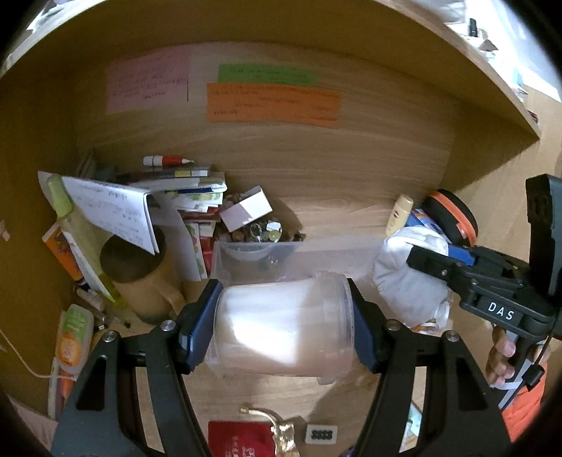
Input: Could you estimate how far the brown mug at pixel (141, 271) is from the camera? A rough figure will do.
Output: Approx. 18 cm
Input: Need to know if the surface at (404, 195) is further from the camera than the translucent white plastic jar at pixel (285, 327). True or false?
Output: True
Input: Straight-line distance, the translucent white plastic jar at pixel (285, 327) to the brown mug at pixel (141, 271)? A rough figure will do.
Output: Approx. 17 cm
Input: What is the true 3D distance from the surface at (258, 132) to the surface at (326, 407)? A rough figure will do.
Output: Approx. 38 cm
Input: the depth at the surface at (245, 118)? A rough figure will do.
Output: Approx. 29 cm
